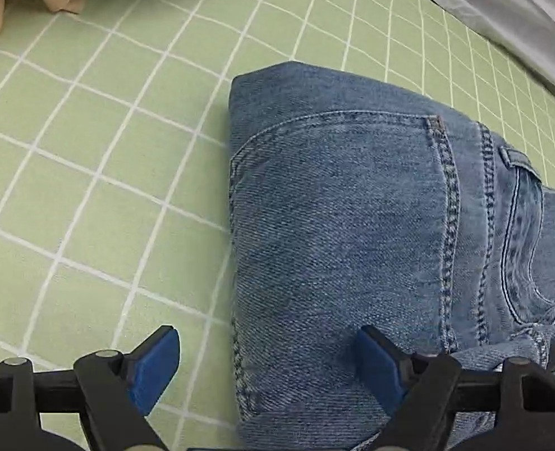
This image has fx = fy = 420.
From this vantage point, how far off is point <88, 318> (cm)? 16.9
Can you tell how far the green checked sheet seen at <72, 192> is from the camera (cm)? 18.6
camera to point <292, 24> distance pls
In cm, please. 29.4
Estimate the camera's range to point <321, 138>. In cm, please. 18.0
Range to point <394, 224> (cm)? 18.0
the depth at point <491, 31> (cm)? 43.9
Depth-wise, how much farther is point <548, 12> than point <212, 149> (cm)? 18.0
